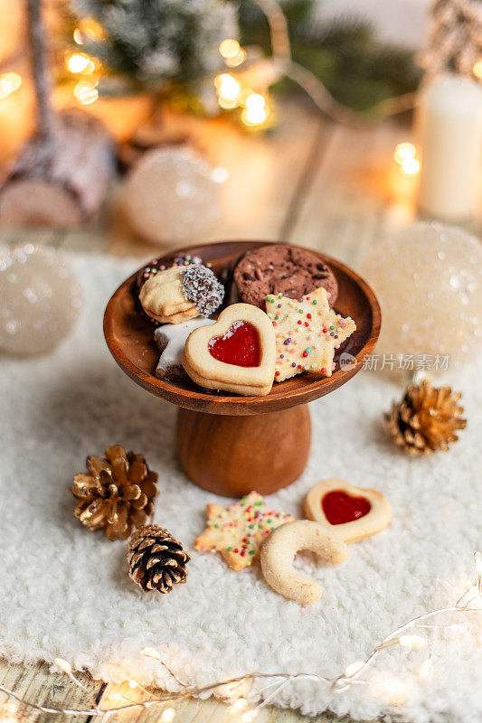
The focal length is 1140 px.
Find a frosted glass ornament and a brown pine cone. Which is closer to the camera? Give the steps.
Frosted glass ornament: pixel (174, 195), depth ~ 93.8 cm
Brown pine cone: pixel (115, 492), depth ~ 67.7 cm
Depths: 67.7 < 93.8
Closer: brown pine cone
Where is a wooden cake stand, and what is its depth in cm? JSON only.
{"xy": [234, 420], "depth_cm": 68.4}
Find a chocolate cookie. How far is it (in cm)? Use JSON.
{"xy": [282, 274], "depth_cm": 68.8}
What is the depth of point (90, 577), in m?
0.671
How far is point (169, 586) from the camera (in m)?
0.644
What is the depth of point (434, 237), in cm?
77.5
